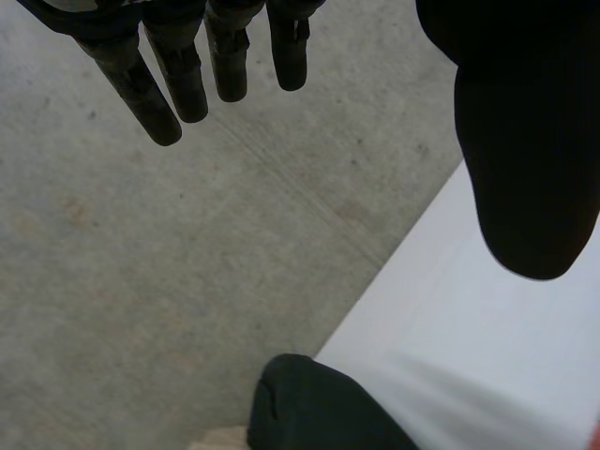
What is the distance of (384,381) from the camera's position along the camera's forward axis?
404 millimetres

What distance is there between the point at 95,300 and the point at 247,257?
23.1cm

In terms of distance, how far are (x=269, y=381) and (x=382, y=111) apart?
48.4 centimetres

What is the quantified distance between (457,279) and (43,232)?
56.7cm

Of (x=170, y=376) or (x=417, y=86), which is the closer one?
(x=170, y=376)

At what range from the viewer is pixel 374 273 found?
24.80 inches

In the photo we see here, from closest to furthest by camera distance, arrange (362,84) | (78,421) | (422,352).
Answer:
(422,352) → (78,421) → (362,84)

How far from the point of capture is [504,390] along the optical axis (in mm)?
276

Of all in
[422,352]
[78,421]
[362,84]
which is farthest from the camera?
[362,84]

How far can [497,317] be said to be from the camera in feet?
1.110

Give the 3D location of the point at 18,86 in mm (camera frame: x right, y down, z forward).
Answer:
(-416, -208, 537)

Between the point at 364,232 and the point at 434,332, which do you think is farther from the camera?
the point at 364,232

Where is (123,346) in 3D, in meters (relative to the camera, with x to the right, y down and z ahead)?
(-0.262, 0.175, 0.540)

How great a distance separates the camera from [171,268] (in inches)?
22.14

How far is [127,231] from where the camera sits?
55.2 cm

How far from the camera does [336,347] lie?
1.793ft

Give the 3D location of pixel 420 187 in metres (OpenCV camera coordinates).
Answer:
(0.215, -0.074, 0.662)

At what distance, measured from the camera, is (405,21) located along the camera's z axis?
683mm

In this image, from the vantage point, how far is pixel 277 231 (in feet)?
1.976

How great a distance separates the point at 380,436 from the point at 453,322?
0.474 feet

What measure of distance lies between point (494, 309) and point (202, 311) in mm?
406

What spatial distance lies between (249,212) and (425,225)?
29.3 centimetres

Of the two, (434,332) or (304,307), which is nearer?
(434,332)
